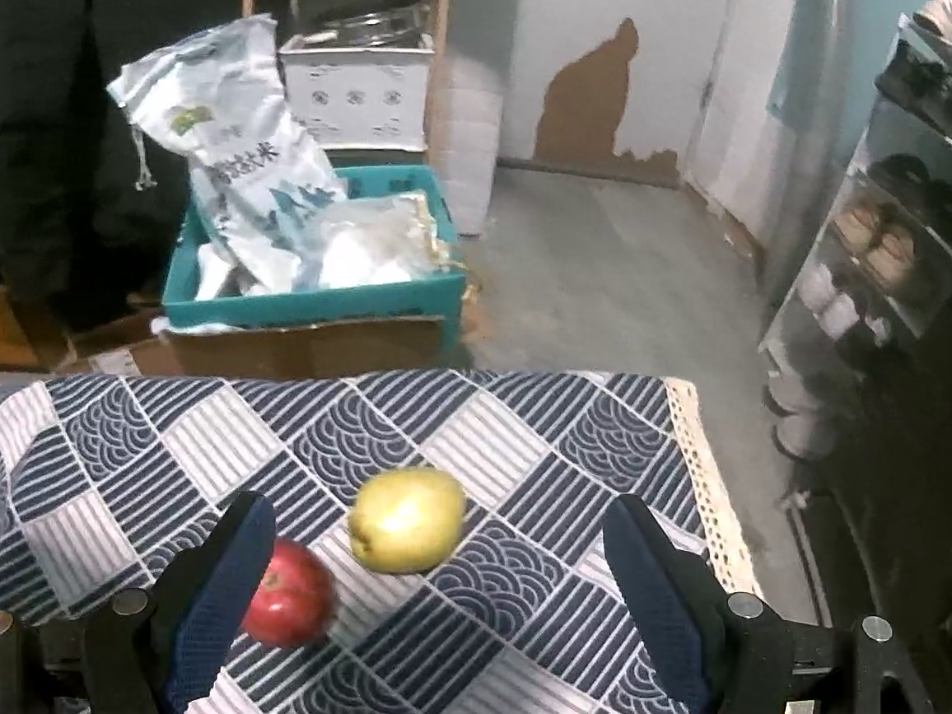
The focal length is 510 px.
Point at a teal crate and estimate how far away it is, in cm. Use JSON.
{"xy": [315, 306], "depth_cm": 54.5}
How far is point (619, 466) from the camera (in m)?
0.387
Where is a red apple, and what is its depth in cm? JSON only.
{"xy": [290, 595], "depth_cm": 26.3}
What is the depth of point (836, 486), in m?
0.651
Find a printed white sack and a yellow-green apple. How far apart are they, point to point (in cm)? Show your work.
Printed white sack: pixel (249, 166), depth ≈ 55.5 cm
Yellow-green apple: pixel (409, 518), depth ≈ 30.0 cm
Offset across the image ≈ 40.0 cm
Depth offset = 55.5 − 30.0 = 25.5 cm
Distance = √(offset across the image² + depth offset²) = √(40.0² + 25.5²) = 47.4 cm
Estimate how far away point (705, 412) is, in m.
0.946
